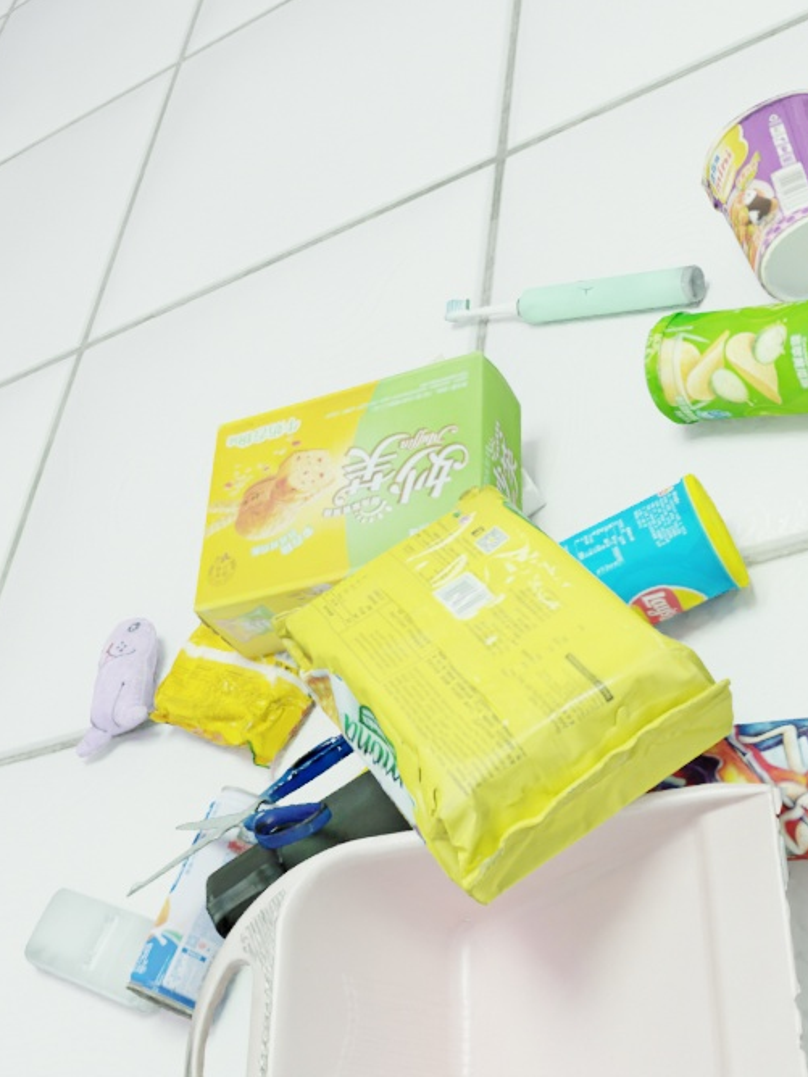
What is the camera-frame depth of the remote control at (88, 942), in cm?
96.5
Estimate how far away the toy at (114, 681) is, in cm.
111.1
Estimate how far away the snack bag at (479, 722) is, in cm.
75.3
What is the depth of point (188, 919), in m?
0.882
